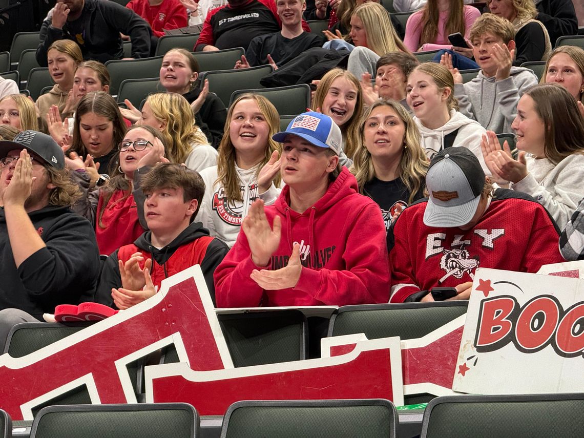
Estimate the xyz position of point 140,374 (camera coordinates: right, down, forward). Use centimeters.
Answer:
(-46, 48, 512)

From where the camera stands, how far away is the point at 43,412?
417 centimetres

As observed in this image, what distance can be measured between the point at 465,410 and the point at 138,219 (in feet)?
11.5

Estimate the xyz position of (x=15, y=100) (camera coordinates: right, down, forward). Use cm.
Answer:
(-154, -66, 930)

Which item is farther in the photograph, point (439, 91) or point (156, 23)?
point (156, 23)

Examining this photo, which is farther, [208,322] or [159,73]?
[159,73]

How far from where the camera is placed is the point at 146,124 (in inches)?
332

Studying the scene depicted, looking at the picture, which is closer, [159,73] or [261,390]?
[261,390]

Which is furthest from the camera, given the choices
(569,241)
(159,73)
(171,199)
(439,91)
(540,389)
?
(159,73)

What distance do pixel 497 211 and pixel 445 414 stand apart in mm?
1792

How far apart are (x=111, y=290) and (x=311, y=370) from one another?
159 centimetres

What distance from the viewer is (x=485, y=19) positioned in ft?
29.7

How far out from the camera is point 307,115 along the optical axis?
5.96m

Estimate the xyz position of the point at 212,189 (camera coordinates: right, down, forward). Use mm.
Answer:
(-354, -133, 7477)

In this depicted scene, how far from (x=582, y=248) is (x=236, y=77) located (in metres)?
5.97

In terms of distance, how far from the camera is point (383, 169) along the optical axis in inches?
273

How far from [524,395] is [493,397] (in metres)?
0.07

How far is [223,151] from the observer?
7555 millimetres

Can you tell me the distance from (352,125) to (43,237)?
8.19 ft

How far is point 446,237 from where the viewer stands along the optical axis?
5629 millimetres

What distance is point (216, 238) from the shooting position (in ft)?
20.4

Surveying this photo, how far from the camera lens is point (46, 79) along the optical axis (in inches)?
488

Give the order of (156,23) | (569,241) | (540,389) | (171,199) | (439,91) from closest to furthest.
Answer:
1. (540,389)
2. (569,241)
3. (171,199)
4. (439,91)
5. (156,23)
